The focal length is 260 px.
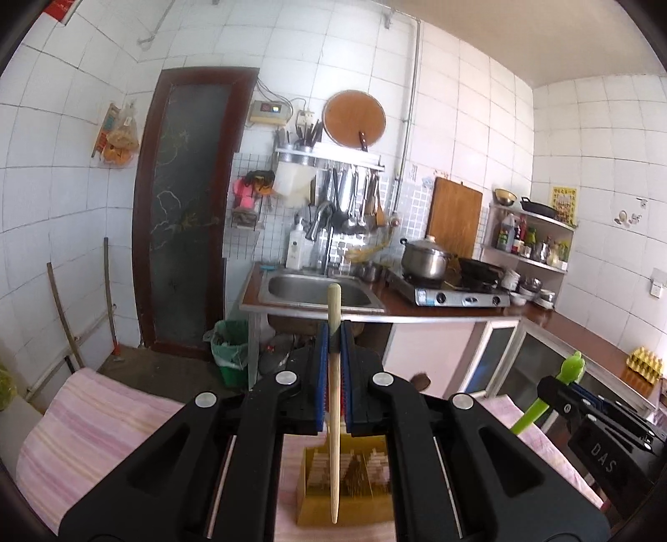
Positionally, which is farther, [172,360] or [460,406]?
[172,360]

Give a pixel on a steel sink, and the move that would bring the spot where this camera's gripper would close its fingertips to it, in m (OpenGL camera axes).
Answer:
(319, 292), offset (-0.063, -0.086, -1.017)

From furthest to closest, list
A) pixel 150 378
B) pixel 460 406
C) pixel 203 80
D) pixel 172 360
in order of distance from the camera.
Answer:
pixel 172 360, pixel 150 378, pixel 203 80, pixel 460 406

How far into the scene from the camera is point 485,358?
1.24 m

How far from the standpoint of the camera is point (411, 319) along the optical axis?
1.02 metres

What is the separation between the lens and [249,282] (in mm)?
1082

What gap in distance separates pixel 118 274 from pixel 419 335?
1.83 meters

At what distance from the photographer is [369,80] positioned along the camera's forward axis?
125.2 centimetres

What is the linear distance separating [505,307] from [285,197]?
136.6cm

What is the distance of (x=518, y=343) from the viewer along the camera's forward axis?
1.20 m

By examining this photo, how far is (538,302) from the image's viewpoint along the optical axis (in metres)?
1.42

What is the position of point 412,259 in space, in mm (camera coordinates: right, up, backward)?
(381, 29, -1213)

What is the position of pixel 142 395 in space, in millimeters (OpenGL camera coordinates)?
(-372, -253, -348)

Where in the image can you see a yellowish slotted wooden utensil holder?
[346,496]

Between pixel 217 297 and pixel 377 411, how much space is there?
1549 millimetres

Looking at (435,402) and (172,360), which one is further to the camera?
(172,360)

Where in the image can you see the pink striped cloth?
(104, 421)

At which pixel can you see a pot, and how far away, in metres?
(425, 259), 1.168 metres

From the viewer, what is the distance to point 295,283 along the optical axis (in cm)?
120.0

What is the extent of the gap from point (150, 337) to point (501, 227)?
261.5cm

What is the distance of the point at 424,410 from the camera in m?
0.06

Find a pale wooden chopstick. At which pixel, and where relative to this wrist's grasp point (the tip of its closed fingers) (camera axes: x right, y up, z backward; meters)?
(334,400), offset (0.000, -0.027, 0.025)

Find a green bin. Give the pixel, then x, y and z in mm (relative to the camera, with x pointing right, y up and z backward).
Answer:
(231, 350), at (-485, -407, -1115)
